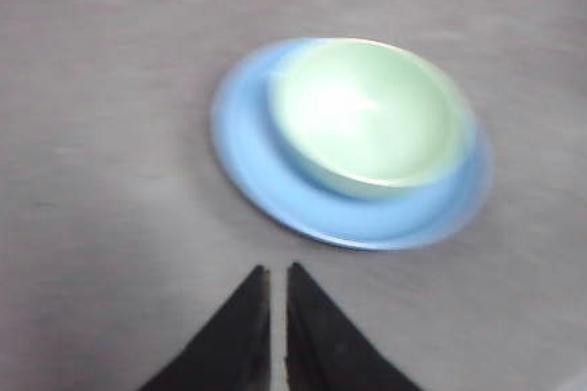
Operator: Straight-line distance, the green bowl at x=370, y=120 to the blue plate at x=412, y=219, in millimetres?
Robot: 92 millimetres
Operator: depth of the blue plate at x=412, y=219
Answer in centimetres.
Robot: 44.2 centimetres
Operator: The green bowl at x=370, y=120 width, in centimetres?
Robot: 14.0 centimetres
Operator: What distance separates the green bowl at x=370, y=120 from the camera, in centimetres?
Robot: 49.3 centimetres
